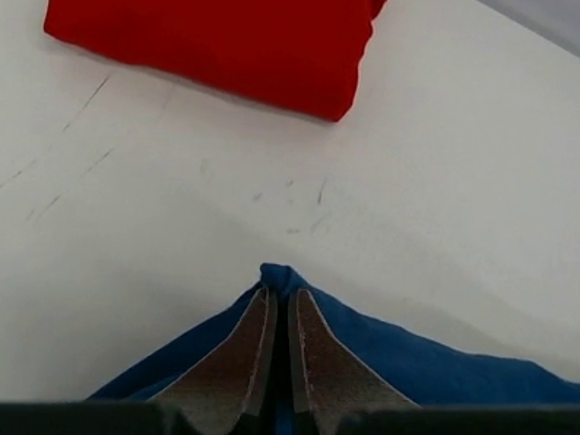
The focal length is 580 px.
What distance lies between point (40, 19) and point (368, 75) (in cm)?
21.1

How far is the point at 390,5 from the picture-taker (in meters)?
0.42

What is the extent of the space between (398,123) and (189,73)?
0.451 feet

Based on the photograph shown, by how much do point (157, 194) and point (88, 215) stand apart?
0.04m

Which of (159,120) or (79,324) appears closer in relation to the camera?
(79,324)

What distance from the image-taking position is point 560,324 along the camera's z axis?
1.117 feet

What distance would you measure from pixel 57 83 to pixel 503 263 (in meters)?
0.29

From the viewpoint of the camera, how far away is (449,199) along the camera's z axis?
1.184 feet

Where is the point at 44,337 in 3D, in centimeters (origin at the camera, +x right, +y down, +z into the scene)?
(-11.8, 5.8, 27.2)

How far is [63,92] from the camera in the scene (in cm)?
33.2

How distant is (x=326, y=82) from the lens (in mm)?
332

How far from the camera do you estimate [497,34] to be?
17.25 inches

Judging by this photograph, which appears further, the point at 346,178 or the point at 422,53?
the point at 422,53

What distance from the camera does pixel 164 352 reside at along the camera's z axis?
26.4 centimetres

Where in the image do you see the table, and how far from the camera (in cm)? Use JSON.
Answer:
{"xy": [113, 213], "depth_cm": 30.7}

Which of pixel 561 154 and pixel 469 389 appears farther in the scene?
pixel 561 154

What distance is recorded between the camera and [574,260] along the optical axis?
1.192 ft

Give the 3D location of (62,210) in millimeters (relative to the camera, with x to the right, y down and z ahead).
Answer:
(-120, -3, 301)
